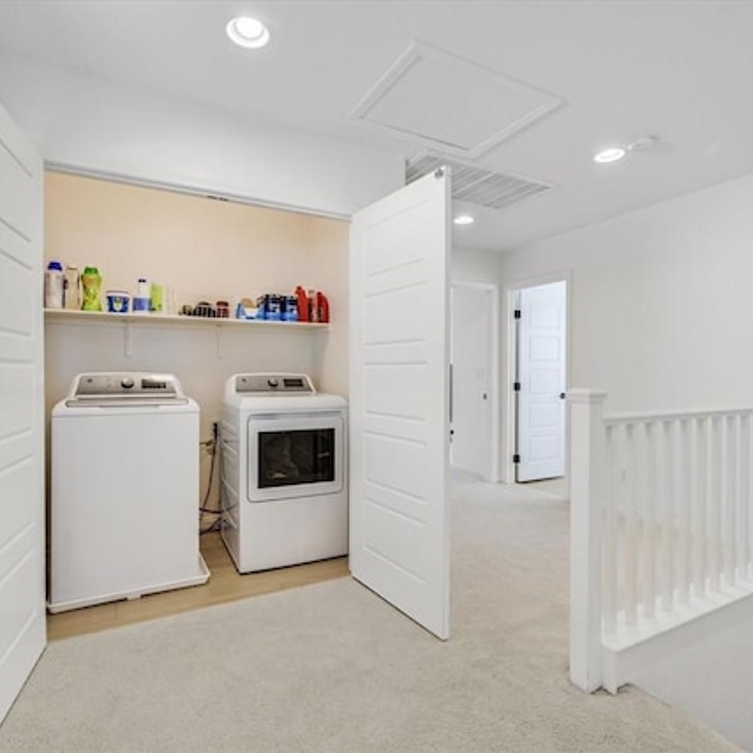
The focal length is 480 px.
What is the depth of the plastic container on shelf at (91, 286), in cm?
290.4
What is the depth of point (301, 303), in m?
3.46
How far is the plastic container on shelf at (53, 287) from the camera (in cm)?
268.6
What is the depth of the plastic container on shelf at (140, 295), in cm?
307.8
